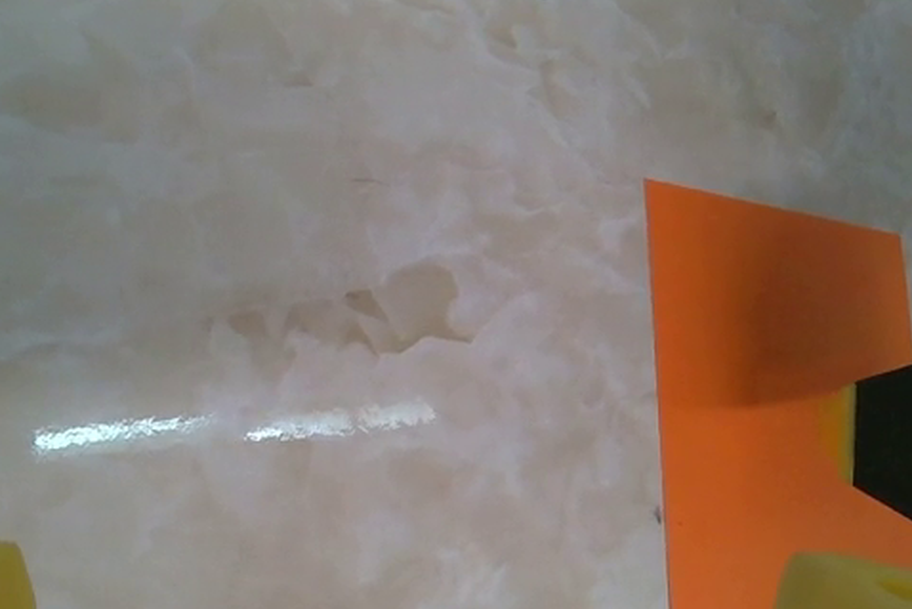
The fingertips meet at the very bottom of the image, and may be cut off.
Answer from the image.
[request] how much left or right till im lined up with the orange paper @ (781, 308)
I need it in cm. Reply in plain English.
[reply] About 16.7 centimetres right, I think.
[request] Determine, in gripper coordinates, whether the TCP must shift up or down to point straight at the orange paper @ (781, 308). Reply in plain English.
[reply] Move the gripper down.
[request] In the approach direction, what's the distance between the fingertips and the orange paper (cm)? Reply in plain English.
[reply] 23.0 centimetres or so.
